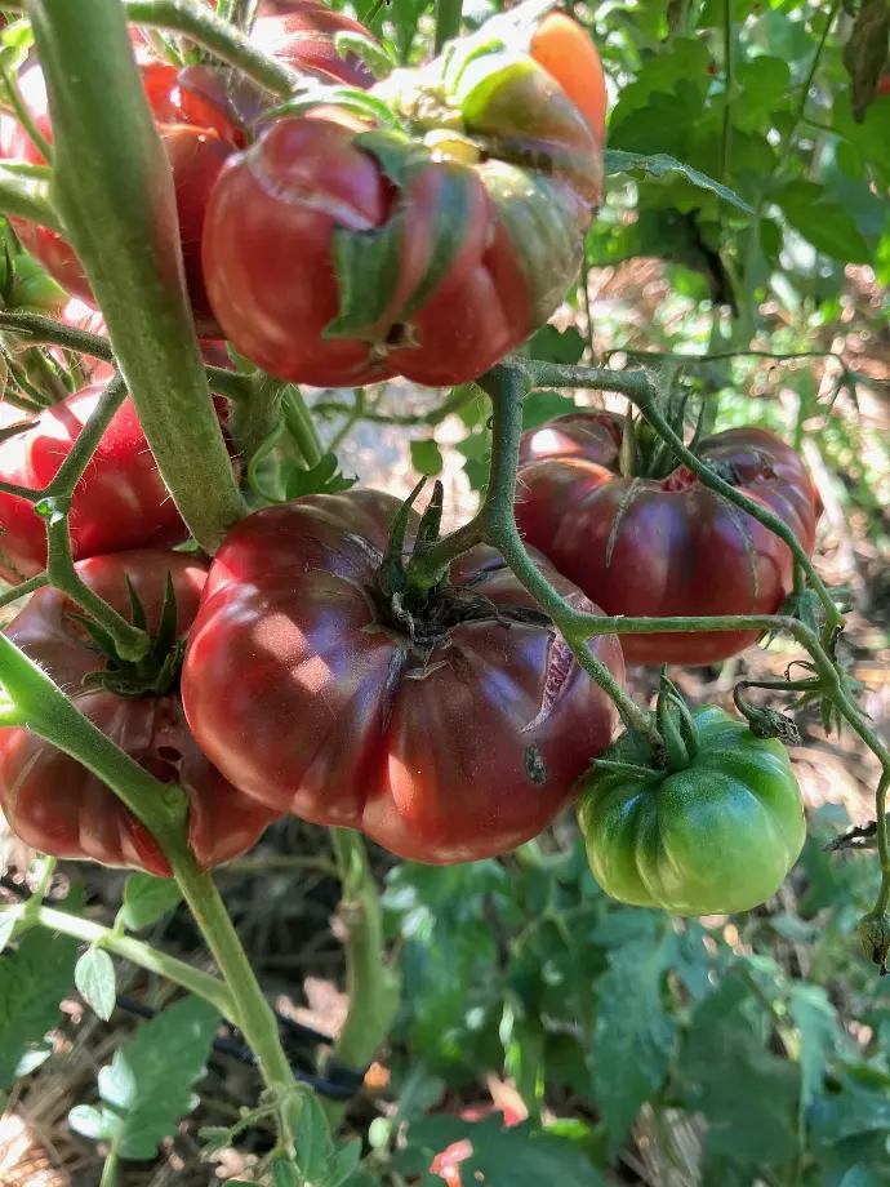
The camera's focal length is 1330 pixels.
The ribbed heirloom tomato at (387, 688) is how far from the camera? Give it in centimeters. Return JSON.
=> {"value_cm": 33.7}
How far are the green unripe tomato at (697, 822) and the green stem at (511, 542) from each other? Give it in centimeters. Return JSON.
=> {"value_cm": 7.8}
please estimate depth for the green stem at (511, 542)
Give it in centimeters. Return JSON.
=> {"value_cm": 30.9}
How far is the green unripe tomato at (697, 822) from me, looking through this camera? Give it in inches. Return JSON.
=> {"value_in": 12.3}
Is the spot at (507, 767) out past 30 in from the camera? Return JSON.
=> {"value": false}
